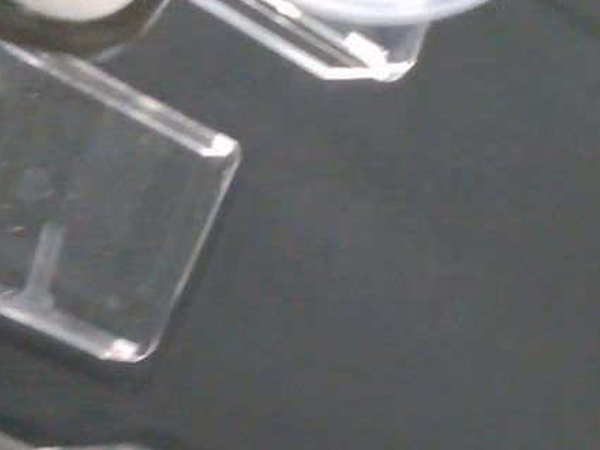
Input: What's the straight distance from pixel (176,78) over to pixel (104,61) (cm)?
Output: 2.9 cm.
Input: How far into the scene is pixel (104,61), counting from the camera (cm)?
Output: 34.4 cm.
Input: So how far away from us is pixel (4,293) in this picture (cm)?
Output: 29.7 cm.
Input: Please report the distance between the lens and pixel (322,338). [cm]
Output: 33.8 cm.
Input: does pixel (357,391) sit further than 60 cm away from the lens
Write 1 for yes and 0 for no.
Output: 0
